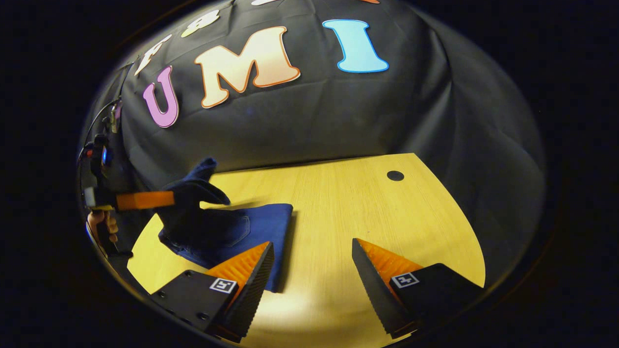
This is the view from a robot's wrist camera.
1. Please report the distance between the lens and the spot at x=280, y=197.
48.5 centimeters or so.
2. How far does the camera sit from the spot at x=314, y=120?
Somewhere near 49.6 centimeters.
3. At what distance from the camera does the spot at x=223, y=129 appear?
50.3 centimeters from the camera.
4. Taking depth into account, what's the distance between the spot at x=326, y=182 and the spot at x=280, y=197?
Just about 15.9 centimeters.
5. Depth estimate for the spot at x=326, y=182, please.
51.1 centimeters, roughly.
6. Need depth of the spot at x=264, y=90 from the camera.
Maybe 42.1 centimeters.
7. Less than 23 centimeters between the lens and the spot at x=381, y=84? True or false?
False
